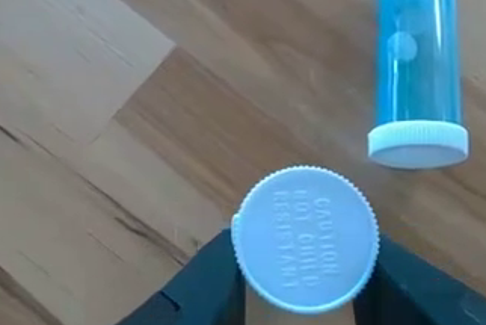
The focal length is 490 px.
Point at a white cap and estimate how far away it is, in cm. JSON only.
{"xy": [305, 238], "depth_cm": 8.7}
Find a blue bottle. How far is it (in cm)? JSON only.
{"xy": [420, 52], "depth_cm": 13.6}
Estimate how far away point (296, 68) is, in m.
0.16
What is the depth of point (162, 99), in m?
0.16
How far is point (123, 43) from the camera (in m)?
0.16
